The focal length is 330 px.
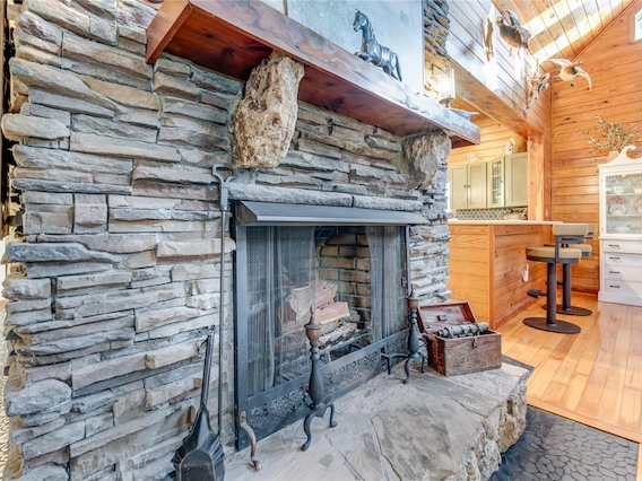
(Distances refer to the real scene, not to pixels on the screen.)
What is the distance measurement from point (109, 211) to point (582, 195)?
238 inches

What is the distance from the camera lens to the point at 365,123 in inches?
66.6

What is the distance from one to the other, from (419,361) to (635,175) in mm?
4440

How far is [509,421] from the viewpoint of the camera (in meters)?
1.60

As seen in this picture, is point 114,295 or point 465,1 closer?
point 114,295

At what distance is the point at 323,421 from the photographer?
4.41 feet

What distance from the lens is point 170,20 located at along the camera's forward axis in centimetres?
87

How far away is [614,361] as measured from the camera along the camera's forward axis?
2.51m

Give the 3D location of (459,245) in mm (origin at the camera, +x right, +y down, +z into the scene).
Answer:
(1408, 51, 3361)

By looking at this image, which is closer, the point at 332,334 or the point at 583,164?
the point at 332,334

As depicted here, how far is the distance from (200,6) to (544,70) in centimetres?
562

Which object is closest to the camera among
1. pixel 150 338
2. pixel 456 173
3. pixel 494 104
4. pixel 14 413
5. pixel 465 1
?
pixel 14 413

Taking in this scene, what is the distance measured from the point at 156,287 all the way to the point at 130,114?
535 millimetres

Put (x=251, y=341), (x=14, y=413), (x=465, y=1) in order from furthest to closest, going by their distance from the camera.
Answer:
1. (x=465, y=1)
2. (x=251, y=341)
3. (x=14, y=413)

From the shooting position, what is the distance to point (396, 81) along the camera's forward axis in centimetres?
139

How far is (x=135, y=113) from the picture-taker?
3.27 ft

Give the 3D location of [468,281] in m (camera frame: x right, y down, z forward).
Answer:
(1.47, 0.41, 3.30)

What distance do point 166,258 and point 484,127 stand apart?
580 centimetres

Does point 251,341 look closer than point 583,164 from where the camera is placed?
Yes

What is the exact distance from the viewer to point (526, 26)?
389 centimetres

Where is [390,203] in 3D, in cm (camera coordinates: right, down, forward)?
(38, -20, 179)

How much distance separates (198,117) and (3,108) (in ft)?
2.47

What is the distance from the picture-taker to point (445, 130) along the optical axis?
172 centimetres
